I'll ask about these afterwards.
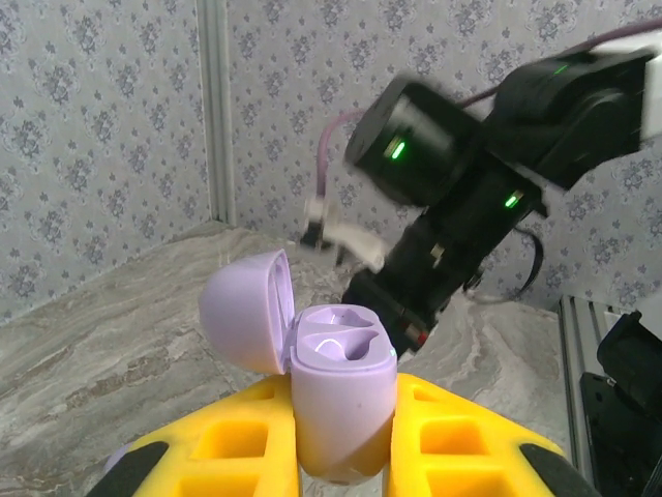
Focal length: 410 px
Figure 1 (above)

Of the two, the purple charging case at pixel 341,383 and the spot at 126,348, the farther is the spot at 126,348.
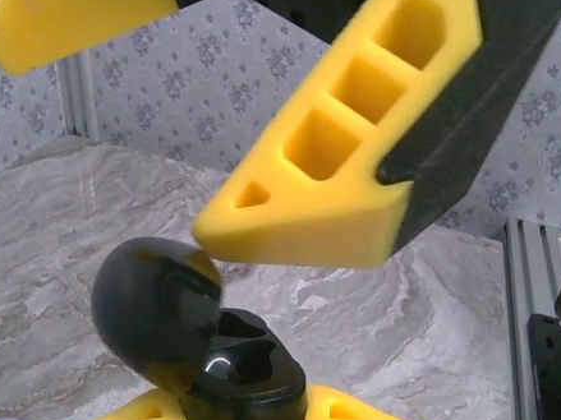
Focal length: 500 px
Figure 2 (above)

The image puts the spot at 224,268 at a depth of 588 mm.
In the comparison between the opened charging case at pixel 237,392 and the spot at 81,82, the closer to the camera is the opened charging case at pixel 237,392.
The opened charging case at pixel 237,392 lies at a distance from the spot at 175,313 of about 15 mm.
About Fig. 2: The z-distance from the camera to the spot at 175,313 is 69 mm.
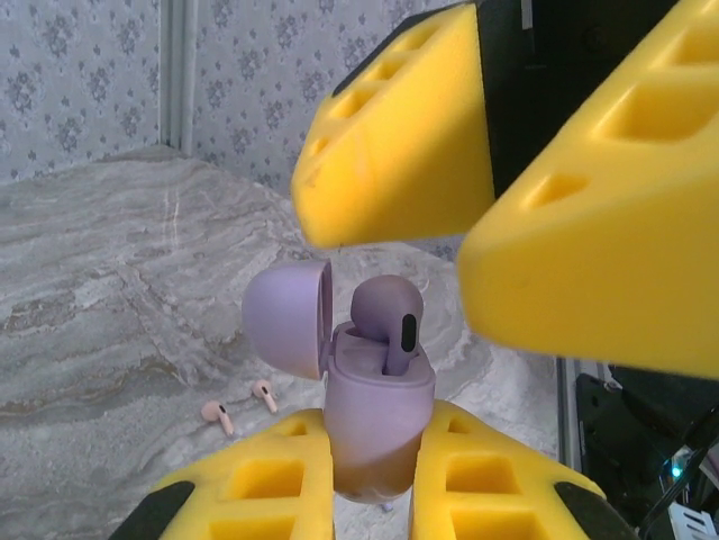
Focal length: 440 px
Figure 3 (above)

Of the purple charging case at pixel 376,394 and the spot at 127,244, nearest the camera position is the purple charging case at pixel 376,394.
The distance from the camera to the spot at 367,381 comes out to 74 mm.
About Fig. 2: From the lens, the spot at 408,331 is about 536 mm away.
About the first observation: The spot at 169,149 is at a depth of 781 mm.
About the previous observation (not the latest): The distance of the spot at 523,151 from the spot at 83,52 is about 695 mm.
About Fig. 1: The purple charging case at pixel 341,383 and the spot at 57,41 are 692 mm apart.
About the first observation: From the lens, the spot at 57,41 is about 553 mm away.
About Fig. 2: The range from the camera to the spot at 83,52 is 831 mm.
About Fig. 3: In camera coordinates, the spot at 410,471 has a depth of 77 mm.
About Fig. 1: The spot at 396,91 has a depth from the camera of 239 mm.
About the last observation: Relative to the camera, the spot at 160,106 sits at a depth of 774 mm.
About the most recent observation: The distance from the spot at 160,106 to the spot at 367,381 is 847 mm.
